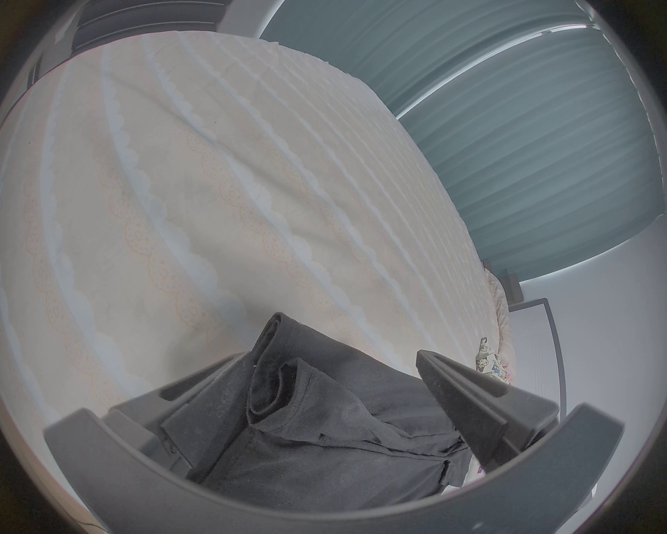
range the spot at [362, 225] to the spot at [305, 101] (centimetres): 27
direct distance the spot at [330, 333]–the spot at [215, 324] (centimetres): 9
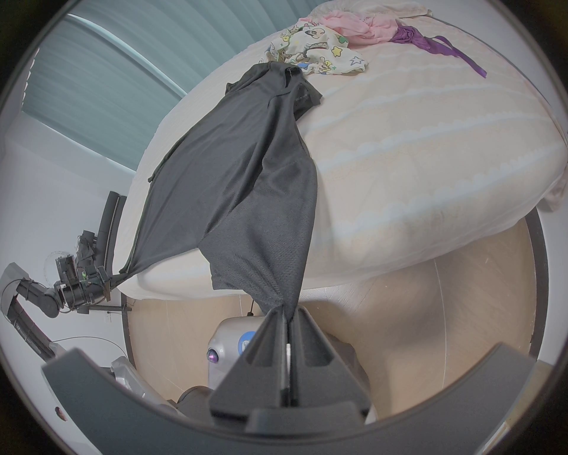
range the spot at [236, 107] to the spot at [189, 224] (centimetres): 29
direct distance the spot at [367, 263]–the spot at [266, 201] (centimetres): 13
